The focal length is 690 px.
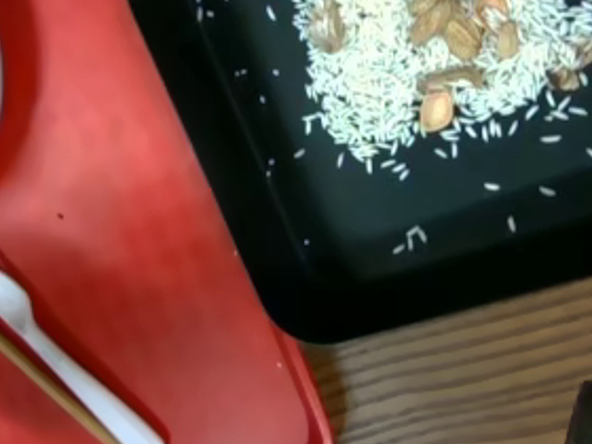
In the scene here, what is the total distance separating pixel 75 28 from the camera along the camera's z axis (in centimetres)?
32.2

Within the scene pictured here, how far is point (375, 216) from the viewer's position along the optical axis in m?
0.311

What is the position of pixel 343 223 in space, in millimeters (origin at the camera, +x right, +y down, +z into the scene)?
(21, 0, 317)

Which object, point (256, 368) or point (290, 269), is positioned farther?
point (256, 368)

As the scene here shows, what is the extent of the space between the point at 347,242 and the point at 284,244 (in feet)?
0.095

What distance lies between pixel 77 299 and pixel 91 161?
8.0 centimetres

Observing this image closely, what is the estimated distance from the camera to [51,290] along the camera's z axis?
0.374m

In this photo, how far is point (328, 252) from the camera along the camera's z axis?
1.061 ft

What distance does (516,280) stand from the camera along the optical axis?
0.279 metres

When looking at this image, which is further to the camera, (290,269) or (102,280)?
(102,280)

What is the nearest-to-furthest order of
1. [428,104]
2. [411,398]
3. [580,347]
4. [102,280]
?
[428,104], [580,347], [411,398], [102,280]

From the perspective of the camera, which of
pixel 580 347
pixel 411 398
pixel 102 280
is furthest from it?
pixel 102 280

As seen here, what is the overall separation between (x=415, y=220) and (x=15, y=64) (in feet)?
0.701

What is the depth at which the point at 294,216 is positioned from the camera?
12.68 inches

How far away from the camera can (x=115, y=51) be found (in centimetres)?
32.1

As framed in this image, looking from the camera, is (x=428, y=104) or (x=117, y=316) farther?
(x=117, y=316)

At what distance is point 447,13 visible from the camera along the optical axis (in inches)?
10.44

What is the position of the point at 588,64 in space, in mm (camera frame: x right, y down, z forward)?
(112, -61, 269)

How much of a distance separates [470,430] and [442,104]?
0.153 metres

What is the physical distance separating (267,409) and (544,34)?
221 millimetres

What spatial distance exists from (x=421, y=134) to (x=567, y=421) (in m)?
0.143

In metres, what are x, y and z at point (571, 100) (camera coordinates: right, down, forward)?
(0.107, -0.048, 0.274)

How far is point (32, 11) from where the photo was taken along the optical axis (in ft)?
1.069
